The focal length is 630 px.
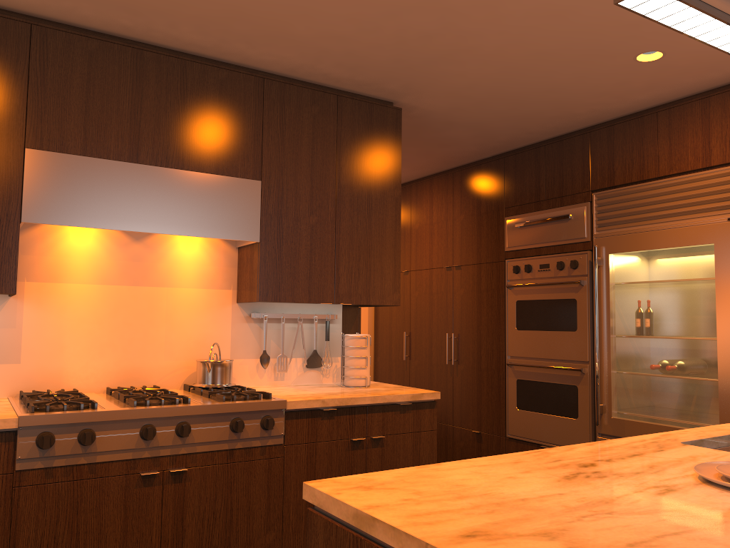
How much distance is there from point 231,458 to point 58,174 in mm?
1442

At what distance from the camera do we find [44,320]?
2958 mm

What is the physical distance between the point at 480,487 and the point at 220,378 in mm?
2009

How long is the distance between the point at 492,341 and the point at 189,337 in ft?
7.94

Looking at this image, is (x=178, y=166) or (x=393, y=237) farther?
(x=393, y=237)

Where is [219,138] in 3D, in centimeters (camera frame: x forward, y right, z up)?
(315, -72, 67)

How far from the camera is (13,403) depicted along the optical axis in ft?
8.64

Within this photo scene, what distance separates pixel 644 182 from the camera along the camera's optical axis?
3.82 metres

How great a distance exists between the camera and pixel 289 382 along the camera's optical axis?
3611 mm

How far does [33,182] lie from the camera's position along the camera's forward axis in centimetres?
269

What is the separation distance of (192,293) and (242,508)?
1.15 m

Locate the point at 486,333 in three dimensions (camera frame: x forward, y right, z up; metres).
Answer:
(4.88, 0.94, -0.46)

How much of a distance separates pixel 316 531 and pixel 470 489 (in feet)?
1.14

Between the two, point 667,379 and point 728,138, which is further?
point 667,379

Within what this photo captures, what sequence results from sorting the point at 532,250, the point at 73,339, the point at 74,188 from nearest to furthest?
the point at 74,188 < the point at 73,339 < the point at 532,250

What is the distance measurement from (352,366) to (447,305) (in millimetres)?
1975

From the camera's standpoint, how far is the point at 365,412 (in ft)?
10.2

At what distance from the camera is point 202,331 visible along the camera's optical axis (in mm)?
3358

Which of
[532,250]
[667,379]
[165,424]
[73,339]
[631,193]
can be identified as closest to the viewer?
[165,424]

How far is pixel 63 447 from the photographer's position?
2.38 meters

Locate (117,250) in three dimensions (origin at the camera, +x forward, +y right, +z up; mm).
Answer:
(3152, -1235, 119)

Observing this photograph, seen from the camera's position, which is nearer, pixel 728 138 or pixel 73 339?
pixel 73 339

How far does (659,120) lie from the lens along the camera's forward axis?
12.3 ft
